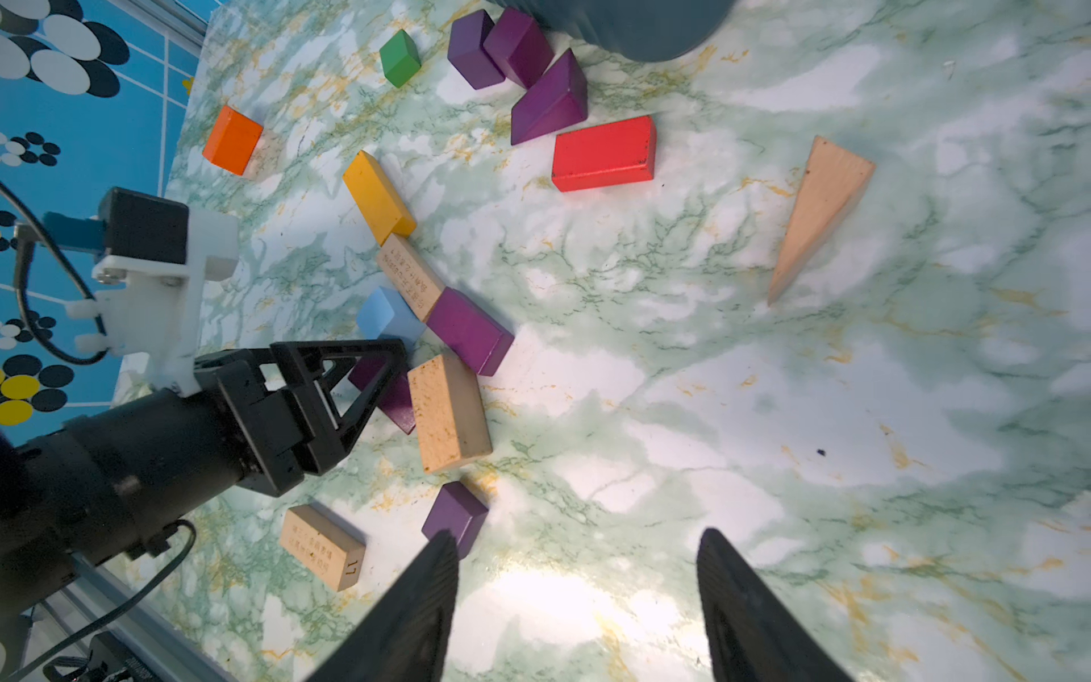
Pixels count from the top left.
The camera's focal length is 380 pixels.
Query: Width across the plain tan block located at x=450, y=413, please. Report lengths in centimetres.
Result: 4.0 centimetres
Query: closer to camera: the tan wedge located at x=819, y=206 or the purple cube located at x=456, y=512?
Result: the tan wedge
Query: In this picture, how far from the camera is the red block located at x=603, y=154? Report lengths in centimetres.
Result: 21.9 centimetres
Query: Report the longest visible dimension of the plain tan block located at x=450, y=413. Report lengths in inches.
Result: 2.4 inches
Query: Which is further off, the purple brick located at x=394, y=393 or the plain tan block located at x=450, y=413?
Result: the purple brick
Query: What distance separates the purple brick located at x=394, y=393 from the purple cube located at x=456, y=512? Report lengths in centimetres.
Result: 9.0 centimetres
